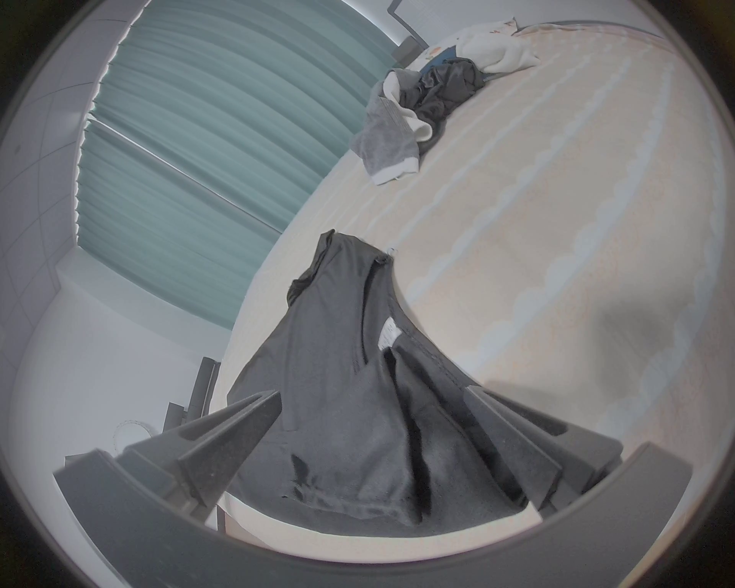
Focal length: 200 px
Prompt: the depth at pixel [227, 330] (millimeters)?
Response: Roughly 2280 mm.

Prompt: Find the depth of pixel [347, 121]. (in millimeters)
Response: Close to 1147 mm.

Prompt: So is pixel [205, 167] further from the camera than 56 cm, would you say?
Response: Yes

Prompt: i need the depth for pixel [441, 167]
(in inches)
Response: Estimated at 8.8 in.

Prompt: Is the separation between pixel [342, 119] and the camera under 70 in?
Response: Yes

